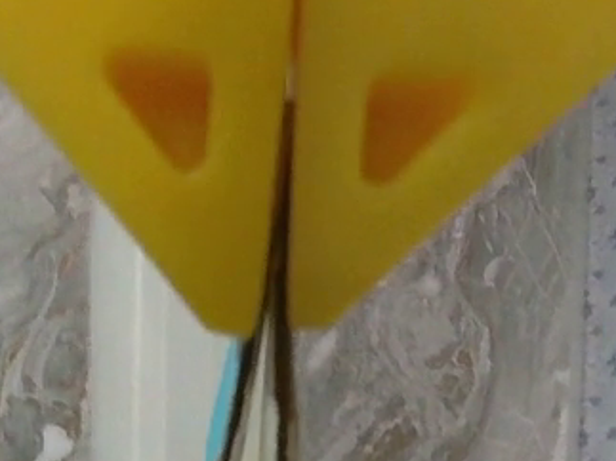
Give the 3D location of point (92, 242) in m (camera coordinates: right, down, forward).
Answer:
(-0.119, 0.007, 0.410)

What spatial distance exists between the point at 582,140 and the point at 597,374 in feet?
0.73

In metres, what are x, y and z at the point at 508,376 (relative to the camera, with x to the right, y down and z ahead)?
(0.157, 0.114, 0.581)

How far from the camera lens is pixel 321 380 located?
0.48m

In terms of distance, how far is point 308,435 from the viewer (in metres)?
0.46

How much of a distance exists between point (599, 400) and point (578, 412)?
0.087 ft

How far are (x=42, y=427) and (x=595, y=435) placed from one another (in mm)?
463

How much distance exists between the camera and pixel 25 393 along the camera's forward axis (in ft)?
1.23

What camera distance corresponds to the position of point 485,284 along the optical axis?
0.59m

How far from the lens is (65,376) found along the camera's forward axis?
0.39 m

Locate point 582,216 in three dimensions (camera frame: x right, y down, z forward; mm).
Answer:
(252, -13, 686)

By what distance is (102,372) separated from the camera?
1.291 feet

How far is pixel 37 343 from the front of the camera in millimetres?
382

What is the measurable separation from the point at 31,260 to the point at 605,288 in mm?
499

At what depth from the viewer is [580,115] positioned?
718 millimetres

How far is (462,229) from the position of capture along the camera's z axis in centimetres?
58.5
